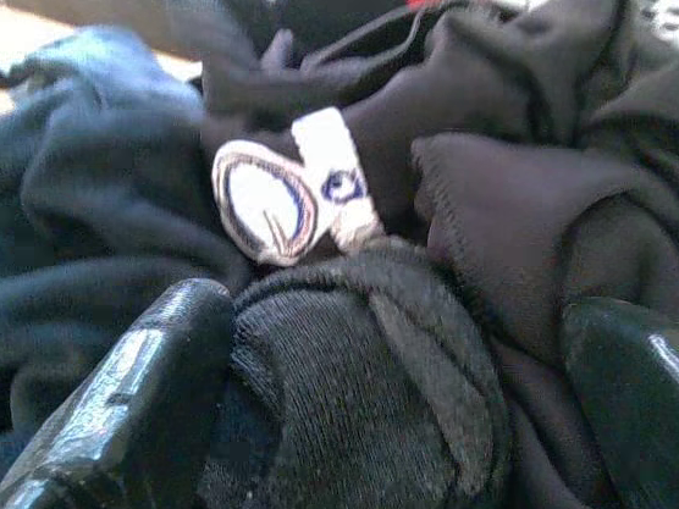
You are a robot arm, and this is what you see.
| white label in frame | Y |
| the surface at column 520, row 109 → the surface at column 610, row 440 length (centimetres) | 9.2 |
| depth of the surface at column 51, row 350 (centimetres) | 13.3 |
